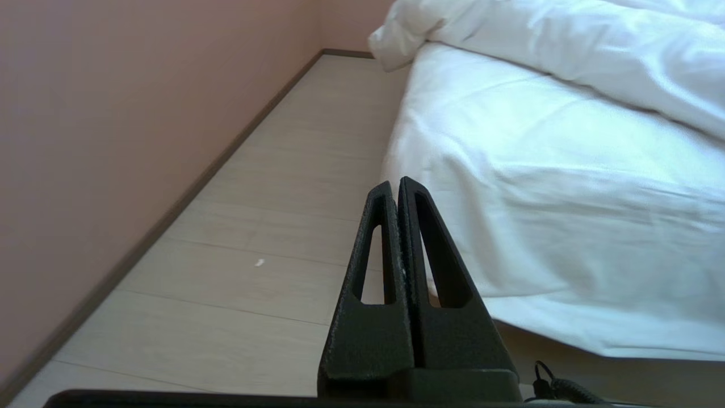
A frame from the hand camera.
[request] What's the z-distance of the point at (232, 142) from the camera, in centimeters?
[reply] 148.0 centimeters
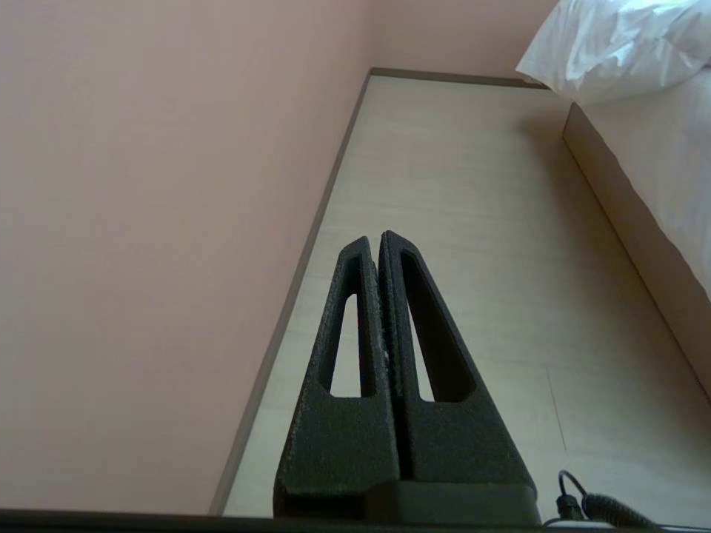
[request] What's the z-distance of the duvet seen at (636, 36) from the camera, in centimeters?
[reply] 90.8 centimeters
